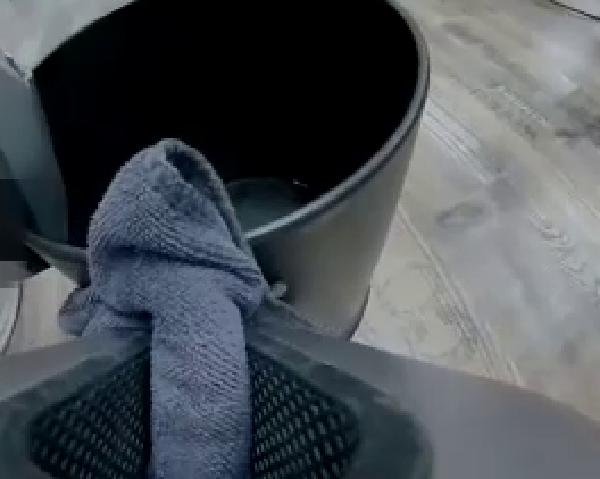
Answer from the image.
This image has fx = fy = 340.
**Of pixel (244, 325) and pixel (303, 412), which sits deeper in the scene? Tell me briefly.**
Probably pixel (244, 325).

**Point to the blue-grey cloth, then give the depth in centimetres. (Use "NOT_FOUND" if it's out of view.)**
(171, 305), 8.6 centimeters

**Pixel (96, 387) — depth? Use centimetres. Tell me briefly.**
I'd estimate 6.8 centimeters.

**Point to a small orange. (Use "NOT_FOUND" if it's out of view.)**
NOT_FOUND

